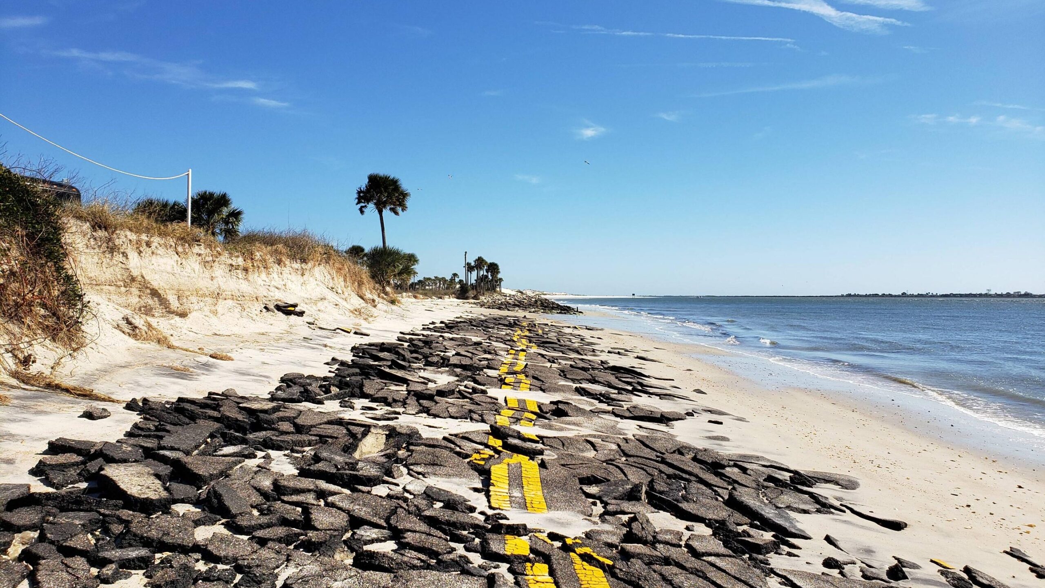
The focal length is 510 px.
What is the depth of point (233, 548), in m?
2.988
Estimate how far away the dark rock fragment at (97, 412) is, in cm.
475.4
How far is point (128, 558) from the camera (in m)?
2.779
